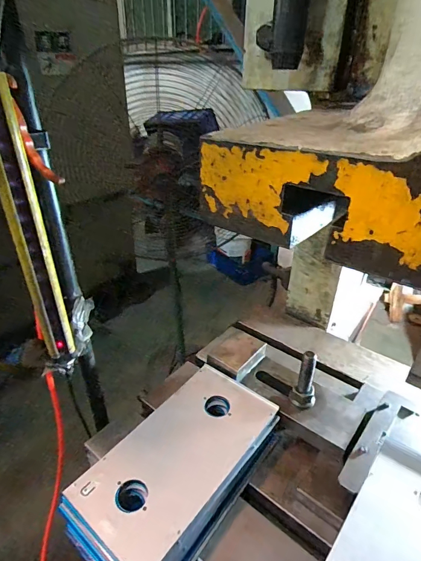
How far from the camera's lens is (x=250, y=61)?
1.449 feet

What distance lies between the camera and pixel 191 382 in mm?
576

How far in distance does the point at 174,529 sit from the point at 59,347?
0.271 metres

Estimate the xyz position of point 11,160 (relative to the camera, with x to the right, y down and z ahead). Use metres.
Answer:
(-0.216, -0.130, 0.377)

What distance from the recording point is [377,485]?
0.446 metres

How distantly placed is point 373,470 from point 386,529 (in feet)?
0.225

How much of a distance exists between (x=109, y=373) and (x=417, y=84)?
0.650 meters

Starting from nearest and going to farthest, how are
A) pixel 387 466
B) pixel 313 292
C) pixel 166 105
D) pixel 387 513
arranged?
1. pixel 387 513
2. pixel 387 466
3. pixel 313 292
4. pixel 166 105

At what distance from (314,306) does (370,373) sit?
185 mm

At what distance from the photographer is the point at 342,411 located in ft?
1.783

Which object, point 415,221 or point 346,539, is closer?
point 415,221

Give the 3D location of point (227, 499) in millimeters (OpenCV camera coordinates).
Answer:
(22, 298, 473)

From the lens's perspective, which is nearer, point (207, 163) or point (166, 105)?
point (207, 163)

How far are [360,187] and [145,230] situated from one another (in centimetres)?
55.1

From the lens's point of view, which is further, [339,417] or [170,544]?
[339,417]

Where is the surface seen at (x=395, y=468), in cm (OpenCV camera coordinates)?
(24.1, 24.6, 46.6)

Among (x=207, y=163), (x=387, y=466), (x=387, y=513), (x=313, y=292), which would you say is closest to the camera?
(x=207, y=163)

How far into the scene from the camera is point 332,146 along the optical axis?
0.653 feet

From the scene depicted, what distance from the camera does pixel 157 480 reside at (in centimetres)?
44.5

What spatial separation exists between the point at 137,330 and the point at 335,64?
0.552m

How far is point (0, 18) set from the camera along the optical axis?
36.9 centimetres

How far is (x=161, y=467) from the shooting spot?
0.460 m

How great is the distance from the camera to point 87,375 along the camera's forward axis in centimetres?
63.5
